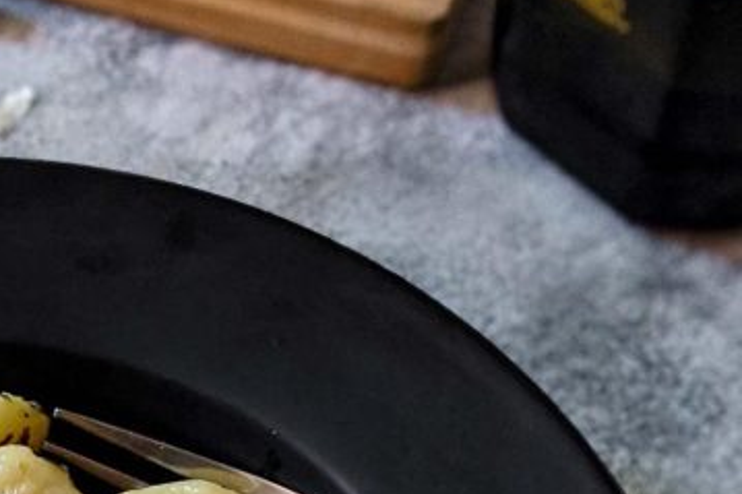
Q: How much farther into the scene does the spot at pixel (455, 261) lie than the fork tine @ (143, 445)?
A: 8.4 centimetres.
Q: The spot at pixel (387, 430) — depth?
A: 54.0 centimetres.
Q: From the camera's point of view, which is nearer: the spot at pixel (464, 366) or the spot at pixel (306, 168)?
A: The spot at pixel (464, 366).
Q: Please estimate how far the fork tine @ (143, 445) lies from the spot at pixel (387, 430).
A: 4.3 centimetres.
